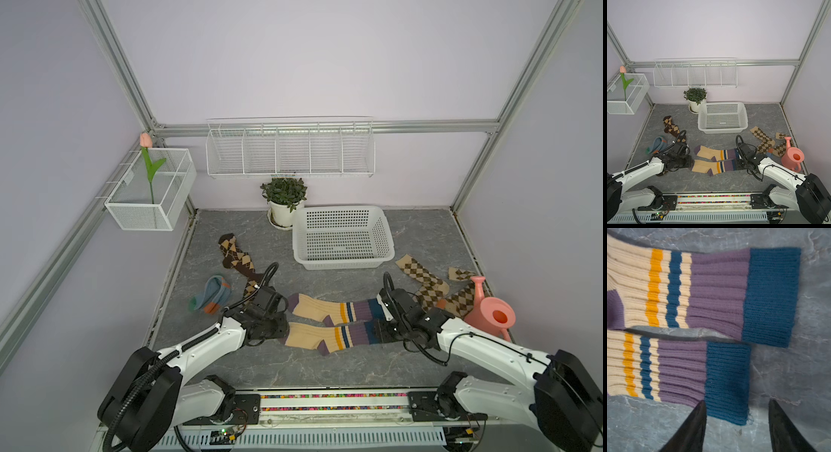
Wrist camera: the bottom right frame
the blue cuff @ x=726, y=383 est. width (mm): 43
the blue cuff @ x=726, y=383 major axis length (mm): 70
